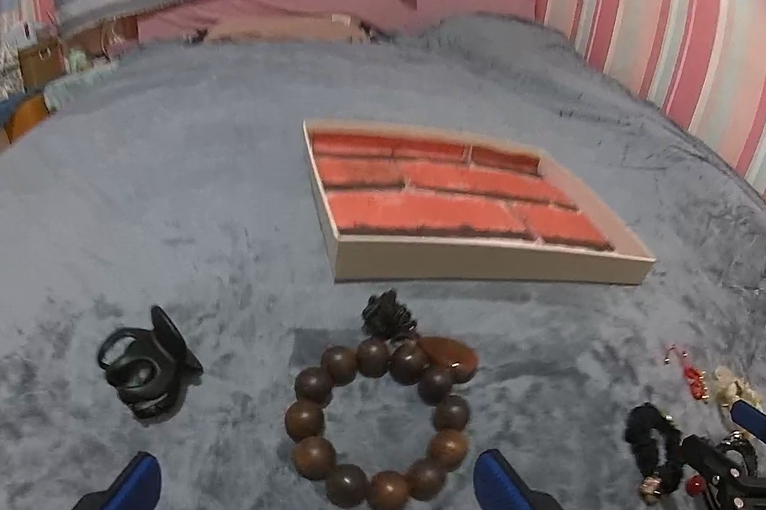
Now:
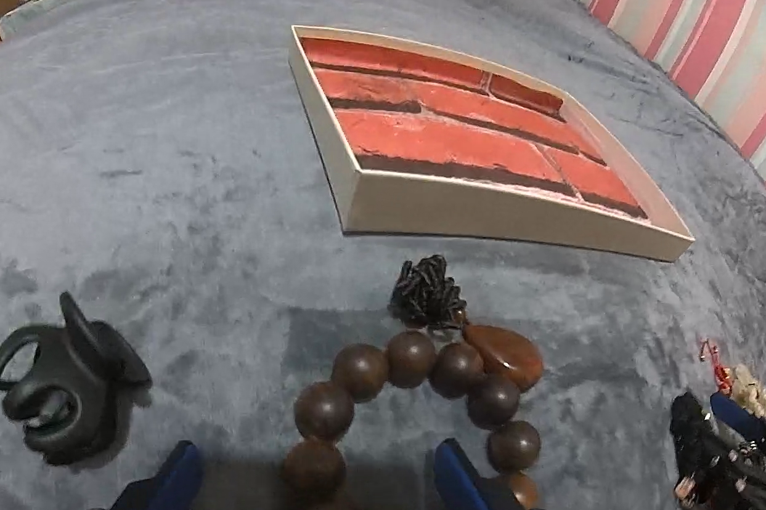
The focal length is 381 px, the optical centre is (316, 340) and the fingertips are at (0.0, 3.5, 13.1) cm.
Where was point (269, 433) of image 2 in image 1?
[278, 400]
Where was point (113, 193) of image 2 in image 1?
[174, 254]
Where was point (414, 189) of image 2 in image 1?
[381, 248]
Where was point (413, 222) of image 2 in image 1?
[385, 272]
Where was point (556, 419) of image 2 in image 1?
[492, 400]
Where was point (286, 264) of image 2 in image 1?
[295, 302]
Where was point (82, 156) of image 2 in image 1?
[148, 227]
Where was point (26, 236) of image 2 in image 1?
[110, 281]
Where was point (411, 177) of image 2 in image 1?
[378, 240]
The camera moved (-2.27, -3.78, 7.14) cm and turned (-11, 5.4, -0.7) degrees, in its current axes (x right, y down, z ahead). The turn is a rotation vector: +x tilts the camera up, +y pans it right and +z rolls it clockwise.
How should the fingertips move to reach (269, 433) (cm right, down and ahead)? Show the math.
Same point in image 1: (278, 400)
Lens distortion: small
With the camera's turn undone = (278, 400) rotated by (11, -5.4, 0.7) degrees = (242, 326)
Shift in y = 326 - 433 = -107 px
Pixels from centre = 326 - 340 = -14 px
Depth = (focal length × move down - pixels from centre × move ahead) / shift = (381 × (-3.78) - (-14) × 7.14) / (-107) = (-1440.18 - (-99.96)) / (-107) = -1340.22 / (-107) = 12.5 cm
Right of the camera = (x - centre x) × depth / focal length = (269 - 316) × 12.5 / 381 = -1.5 cm
Down from the camera = (y - centre y) × depth / focal length = (433 - 340) × 12.5 / 381 = 3.1 cm
From the fingertips = (right, down, depth) - fingertips = (-1.5, 3.1, 12.5) - (0.0, 3.5, 13.1) = (-1.5, -0.4, -0.6) cm
Between the fingers? yes
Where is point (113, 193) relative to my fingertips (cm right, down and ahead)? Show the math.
Same point in image 1: (174, 254)
Lens distortion: too large to triangulate
Depth by eye ≈ 16.7 cm
Right of the camera ≈ -10.6 cm
Down from the camera ≈ -7.7 cm
From the fingertips = (right, down, depth) - fingertips = (-10.6, -7.7, 16.7) - (0.0, 3.5, 13.1) = (-10.6, -11.2, 3.6) cm
Between the fingers? no
